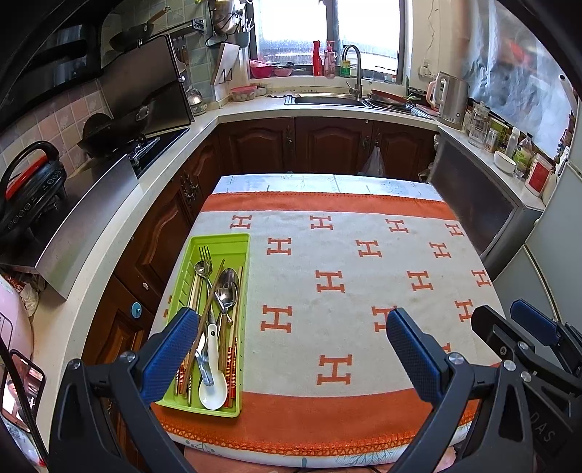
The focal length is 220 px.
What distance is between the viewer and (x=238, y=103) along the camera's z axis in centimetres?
102.7

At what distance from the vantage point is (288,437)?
0.211 m

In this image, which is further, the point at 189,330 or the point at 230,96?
the point at 230,96

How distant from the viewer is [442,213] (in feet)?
1.647

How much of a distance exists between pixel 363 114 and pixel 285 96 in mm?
503

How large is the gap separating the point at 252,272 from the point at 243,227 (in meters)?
0.122

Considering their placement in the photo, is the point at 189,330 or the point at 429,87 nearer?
the point at 189,330

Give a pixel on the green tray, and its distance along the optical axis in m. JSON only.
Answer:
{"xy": [238, 242], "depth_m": 0.408}

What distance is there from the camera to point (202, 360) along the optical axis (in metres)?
0.271

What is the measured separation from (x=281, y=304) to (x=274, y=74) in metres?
1.466

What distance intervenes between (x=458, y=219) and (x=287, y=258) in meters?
0.853

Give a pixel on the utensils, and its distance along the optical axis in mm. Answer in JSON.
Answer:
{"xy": [227, 295], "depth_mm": 342}

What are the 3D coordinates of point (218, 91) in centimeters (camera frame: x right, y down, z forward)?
(-38.1, -82.4, 93.6)

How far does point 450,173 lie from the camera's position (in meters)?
0.812

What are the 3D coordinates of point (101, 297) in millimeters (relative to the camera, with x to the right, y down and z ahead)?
(-336, 89, 287)

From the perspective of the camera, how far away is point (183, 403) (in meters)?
0.235

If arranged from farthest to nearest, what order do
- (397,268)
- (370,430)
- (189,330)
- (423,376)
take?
(397,268) > (370,430) > (189,330) > (423,376)

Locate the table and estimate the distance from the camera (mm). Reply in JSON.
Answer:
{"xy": [364, 291], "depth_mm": 362}

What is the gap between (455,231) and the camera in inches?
17.87

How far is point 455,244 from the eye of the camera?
425 mm
